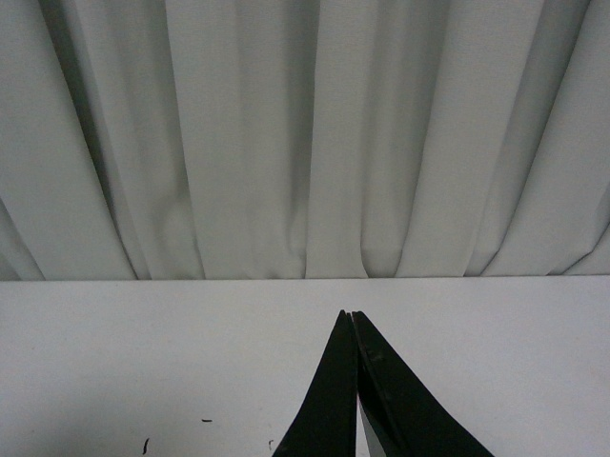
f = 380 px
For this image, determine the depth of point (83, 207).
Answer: Around 470 mm
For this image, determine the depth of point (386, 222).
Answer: Around 495 mm
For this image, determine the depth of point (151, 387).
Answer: Around 394 mm
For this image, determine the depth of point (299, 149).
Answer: Around 437 mm
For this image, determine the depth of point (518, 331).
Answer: Around 464 mm
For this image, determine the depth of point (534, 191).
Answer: Around 454 mm
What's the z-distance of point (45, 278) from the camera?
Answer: Around 548 mm
